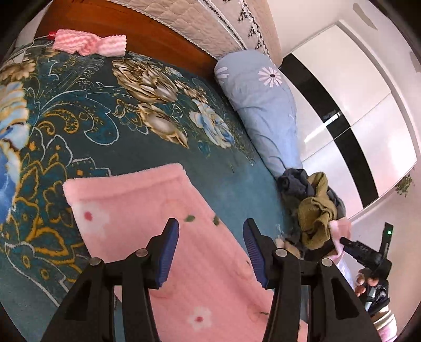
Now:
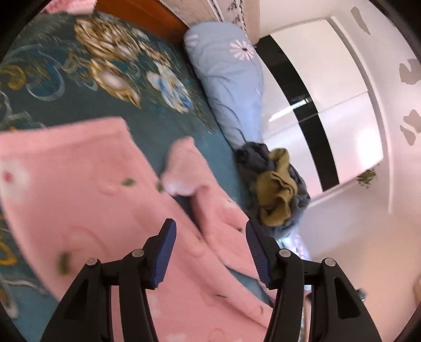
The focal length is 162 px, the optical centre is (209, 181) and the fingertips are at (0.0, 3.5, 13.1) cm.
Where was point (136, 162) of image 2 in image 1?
[195, 201]
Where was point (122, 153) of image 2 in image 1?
[183, 194]
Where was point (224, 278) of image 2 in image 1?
[268, 298]
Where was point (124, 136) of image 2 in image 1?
[183, 179]
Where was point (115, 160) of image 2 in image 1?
[177, 200]
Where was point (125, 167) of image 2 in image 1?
[187, 206]
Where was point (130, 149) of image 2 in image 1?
[190, 190]
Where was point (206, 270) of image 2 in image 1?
[254, 290]
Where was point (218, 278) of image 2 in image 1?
[263, 297]
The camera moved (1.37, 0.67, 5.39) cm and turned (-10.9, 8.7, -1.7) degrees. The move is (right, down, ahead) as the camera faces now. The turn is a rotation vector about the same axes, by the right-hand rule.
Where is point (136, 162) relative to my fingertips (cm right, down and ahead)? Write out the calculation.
In image 1: (195, 201)
Lens distortion: too large to triangulate
Estimated depth ≈ 15.6 cm
Right of the camera ≈ -7.7 cm
Down from the camera ≈ -1.9 cm
From the fingertips = (right, down, depth) − fingertips = (-7.7, -1.9, 15.6) − (0.0, 3.5, 13.1) = (-7.7, -5.4, 2.5) cm
Between the fingers? no
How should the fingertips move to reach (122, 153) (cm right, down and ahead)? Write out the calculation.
In image 1: (183, 194)
Lens distortion: too large to triangulate
Estimated depth ≈ 14.4 cm
Right of the camera ≈ -8.8 cm
Down from the camera ≈ -2.8 cm
From the fingertips = (right, down, depth) − fingertips = (-8.8, -2.8, 14.4) − (0.0, 3.5, 13.1) = (-8.8, -6.3, 1.3) cm
Between the fingers? no
